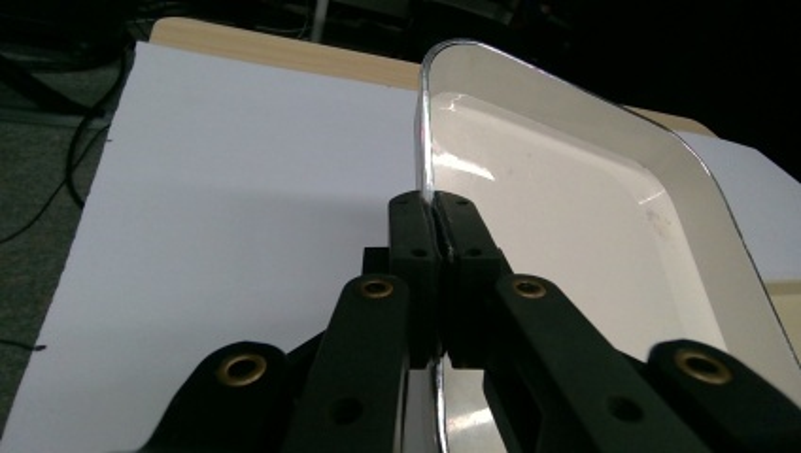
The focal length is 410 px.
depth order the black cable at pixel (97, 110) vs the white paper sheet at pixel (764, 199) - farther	The black cable
